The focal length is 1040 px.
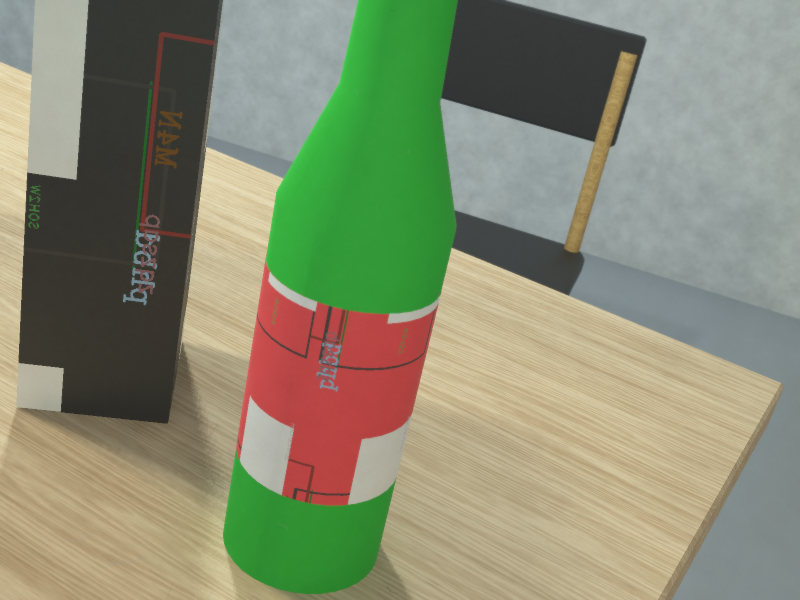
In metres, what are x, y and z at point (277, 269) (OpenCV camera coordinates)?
(-0.039, -0.010, 0.331)

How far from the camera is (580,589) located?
1.328ft

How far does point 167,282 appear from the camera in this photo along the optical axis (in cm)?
41.8

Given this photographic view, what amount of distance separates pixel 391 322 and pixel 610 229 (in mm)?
2883

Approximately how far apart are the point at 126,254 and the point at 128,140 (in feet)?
0.155

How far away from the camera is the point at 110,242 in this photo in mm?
408

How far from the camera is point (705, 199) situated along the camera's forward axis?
300.8cm

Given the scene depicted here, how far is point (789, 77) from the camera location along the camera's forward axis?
2.819 metres

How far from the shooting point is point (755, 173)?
2.937m

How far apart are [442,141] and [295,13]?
302.3 cm

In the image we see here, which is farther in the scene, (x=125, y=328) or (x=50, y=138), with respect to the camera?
(x=125, y=328)

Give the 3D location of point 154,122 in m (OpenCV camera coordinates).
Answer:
(-0.092, -0.066, 0.388)

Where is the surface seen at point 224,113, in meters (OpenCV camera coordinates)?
(-0.577, -0.613, 3.411)

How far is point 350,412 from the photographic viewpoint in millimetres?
339

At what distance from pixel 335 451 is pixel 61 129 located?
0.523ft

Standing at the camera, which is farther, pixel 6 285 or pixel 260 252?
pixel 260 252

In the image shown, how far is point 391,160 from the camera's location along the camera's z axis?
1.019 ft

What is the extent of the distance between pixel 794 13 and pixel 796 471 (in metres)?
1.258

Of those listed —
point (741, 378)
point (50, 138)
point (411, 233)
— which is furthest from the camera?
point (741, 378)

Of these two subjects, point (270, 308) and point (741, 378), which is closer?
point (270, 308)

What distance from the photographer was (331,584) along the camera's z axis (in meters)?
0.374

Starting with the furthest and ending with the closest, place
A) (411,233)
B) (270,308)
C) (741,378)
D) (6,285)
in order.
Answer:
1. (741,378)
2. (6,285)
3. (270,308)
4. (411,233)

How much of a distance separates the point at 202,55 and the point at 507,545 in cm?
22.5
